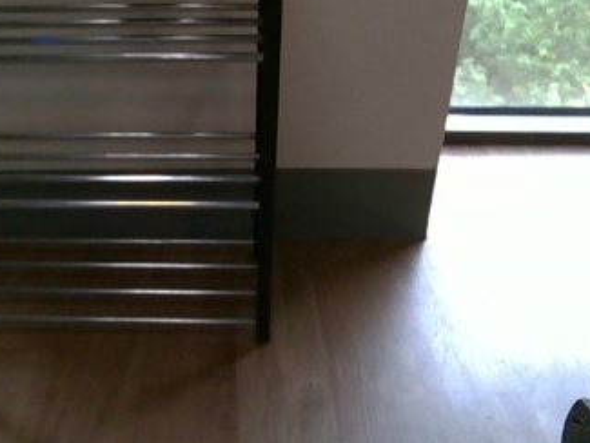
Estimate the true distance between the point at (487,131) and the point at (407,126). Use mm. 442 millimetres
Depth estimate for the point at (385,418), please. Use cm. 79.7 centimetres
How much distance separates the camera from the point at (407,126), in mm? 1021 millimetres
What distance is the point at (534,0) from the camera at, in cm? 134.0 centimetres
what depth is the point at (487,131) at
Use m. 1.412 metres
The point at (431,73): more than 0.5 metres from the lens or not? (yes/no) yes
